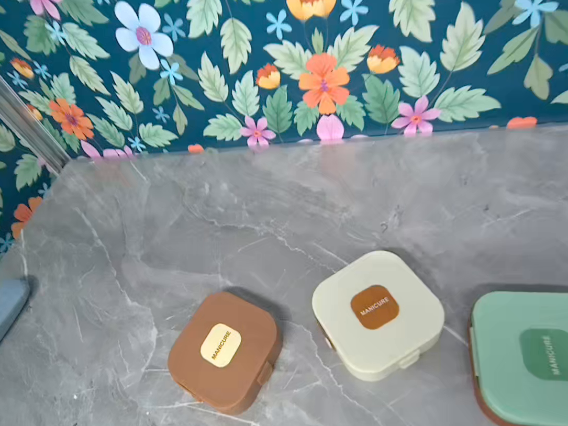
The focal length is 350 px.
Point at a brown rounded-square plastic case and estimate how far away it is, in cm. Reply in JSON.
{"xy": [225, 350], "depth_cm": 37.6}
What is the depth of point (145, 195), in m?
0.608
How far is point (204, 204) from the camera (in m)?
0.549
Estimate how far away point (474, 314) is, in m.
0.320
